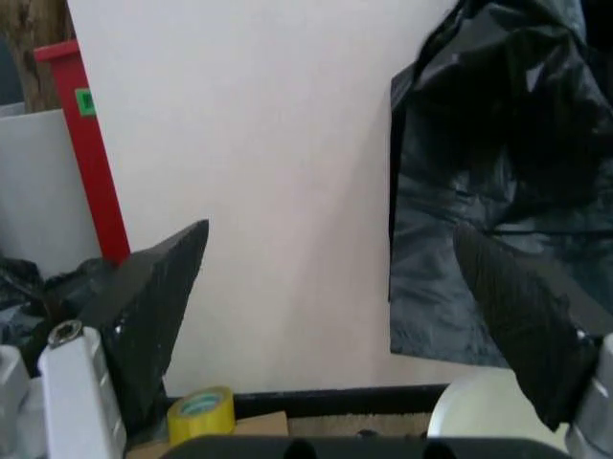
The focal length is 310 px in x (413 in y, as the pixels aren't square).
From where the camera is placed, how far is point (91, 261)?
72.8 cm

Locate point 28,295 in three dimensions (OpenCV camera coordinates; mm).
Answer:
(-371, 62, 407)

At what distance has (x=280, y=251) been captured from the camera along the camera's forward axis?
1.809 feet

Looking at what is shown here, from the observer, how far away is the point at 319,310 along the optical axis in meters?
0.586

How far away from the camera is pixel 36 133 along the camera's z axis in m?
0.681

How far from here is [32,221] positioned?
0.727 m

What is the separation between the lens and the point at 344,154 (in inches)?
19.57

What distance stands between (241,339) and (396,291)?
329 millimetres

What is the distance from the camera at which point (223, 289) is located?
1.895 feet

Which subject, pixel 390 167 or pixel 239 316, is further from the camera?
pixel 239 316

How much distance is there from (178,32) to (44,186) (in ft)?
1.693

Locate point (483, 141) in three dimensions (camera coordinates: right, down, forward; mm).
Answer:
(216, -85, 379)

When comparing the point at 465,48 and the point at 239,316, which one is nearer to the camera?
the point at 465,48

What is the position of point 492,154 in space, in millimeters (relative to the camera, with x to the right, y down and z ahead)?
(231, -73, 384)

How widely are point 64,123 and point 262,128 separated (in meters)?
0.522

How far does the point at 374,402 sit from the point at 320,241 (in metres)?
0.295

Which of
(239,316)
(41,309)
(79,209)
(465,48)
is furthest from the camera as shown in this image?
(79,209)

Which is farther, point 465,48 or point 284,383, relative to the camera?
point 284,383

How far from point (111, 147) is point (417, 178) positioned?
477 millimetres

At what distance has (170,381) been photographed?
0.642 meters

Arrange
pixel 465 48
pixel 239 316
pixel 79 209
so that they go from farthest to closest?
pixel 79 209
pixel 239 316
pixel 465 48

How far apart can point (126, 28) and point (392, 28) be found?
15.22 inches

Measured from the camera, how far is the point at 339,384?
2.091ft
